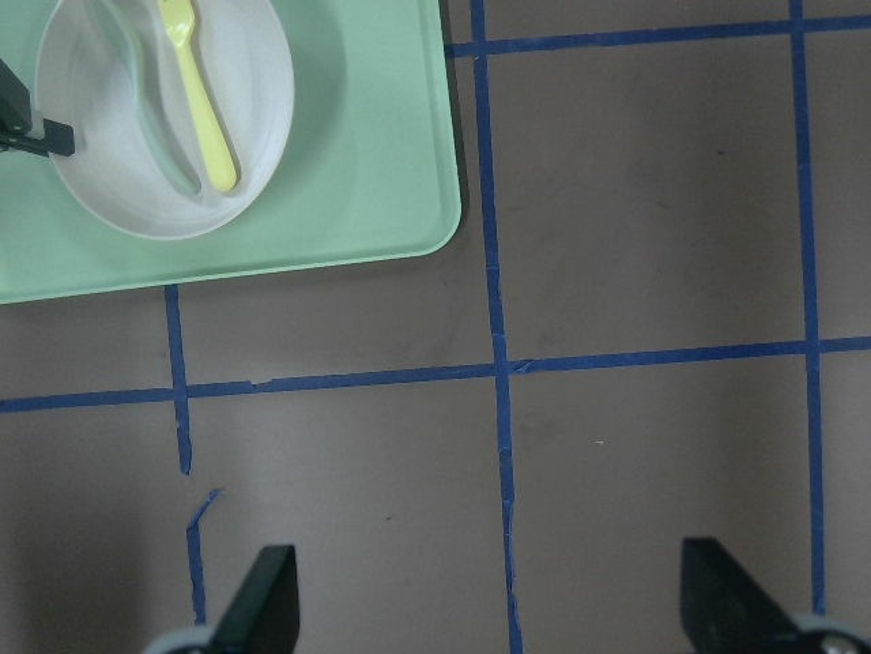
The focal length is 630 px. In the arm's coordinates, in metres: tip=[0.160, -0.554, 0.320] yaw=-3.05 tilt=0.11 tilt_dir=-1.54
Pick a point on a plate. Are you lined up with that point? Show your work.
Plate: at (113, 176)
Spot straight below the gripper: (455, 408)
Error right in the picture: about -0.251 m
Error up in the picture: about 0.180 m
Picture right, in the arm's axes = (cos(yaw), sin(yaw)) = (cos(-3.05), sin(-3.05)) = (-0.996, -0.091)
Picture up, in the arm's axes = (-sin(yaw), cos(yaw)) = (0.091, -0.996)
Move = error right * picture right + error up * picture up = -0.251 * (-0.996, -0.091) + 0.180 * (0.091, -0.996) = (0.266, -0.156) m
Target = tip + move = (0.160, -0.554) + (0.266, -0.156) = (0.426, -0.710) m
Length of the move = sqrt(0.266^2 + (-0.156)^2) = 0.308 m
Lined up (within 0.02 m)? 0.308 >= 0.02, so no
